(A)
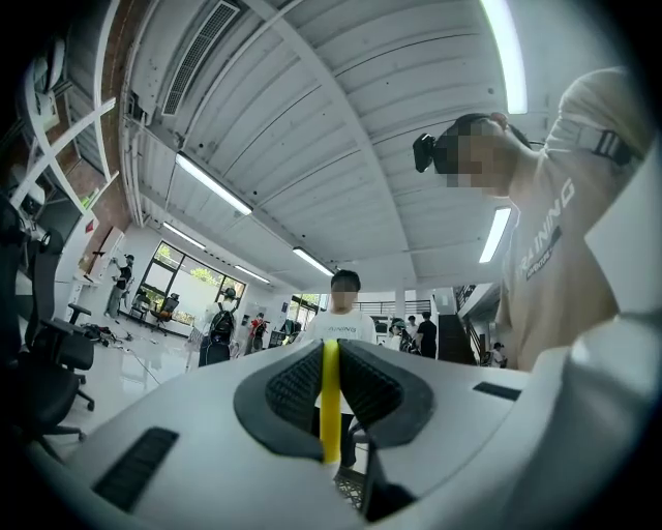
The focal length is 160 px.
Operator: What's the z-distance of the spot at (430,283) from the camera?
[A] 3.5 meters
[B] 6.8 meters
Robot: A
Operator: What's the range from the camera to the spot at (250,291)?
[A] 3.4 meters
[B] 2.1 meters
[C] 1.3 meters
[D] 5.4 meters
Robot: D
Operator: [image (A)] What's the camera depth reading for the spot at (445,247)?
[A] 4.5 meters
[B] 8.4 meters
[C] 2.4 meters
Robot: C
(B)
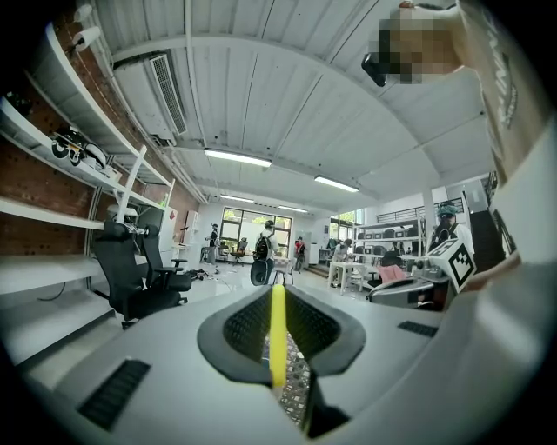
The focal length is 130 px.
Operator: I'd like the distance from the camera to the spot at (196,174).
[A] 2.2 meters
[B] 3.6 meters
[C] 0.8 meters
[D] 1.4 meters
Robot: B
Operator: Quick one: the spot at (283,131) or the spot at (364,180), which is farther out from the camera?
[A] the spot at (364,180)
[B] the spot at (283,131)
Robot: A
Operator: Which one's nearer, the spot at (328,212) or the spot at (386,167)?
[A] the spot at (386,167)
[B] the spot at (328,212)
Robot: A
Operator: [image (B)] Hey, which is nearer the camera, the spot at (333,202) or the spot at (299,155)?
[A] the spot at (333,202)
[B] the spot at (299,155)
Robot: B
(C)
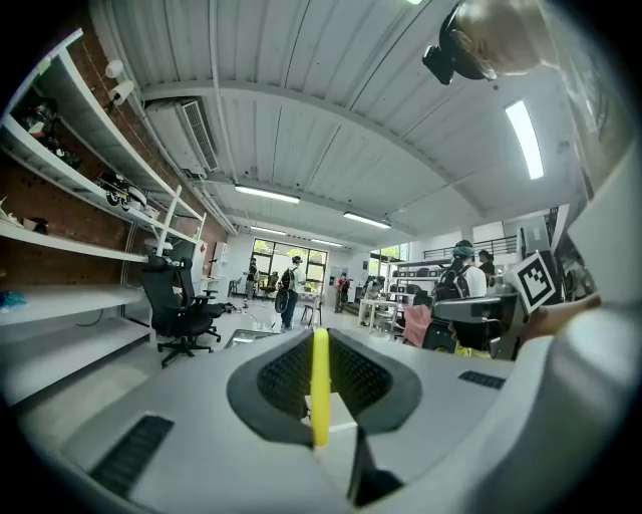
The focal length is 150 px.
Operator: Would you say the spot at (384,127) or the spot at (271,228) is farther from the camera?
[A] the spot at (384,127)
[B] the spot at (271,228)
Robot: B
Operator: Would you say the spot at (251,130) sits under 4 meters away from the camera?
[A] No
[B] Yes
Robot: B
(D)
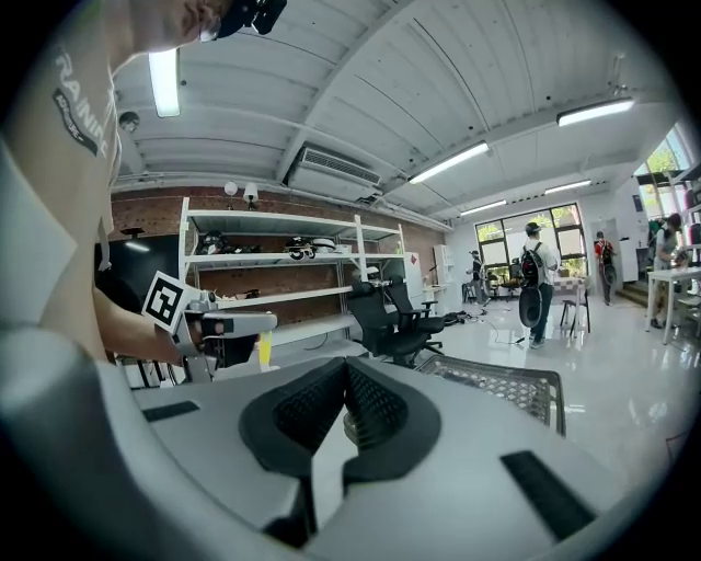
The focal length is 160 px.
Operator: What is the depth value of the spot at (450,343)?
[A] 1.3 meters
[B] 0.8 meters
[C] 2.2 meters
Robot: C
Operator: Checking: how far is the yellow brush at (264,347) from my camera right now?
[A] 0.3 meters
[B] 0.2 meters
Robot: B
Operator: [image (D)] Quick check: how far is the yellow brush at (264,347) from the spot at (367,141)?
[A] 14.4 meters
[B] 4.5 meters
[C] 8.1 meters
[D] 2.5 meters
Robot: D
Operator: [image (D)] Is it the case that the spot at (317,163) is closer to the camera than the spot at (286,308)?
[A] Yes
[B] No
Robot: A
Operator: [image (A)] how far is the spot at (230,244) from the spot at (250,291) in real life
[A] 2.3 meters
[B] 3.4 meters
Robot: A
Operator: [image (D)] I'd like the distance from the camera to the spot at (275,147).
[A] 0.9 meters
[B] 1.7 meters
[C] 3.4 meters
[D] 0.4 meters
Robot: B
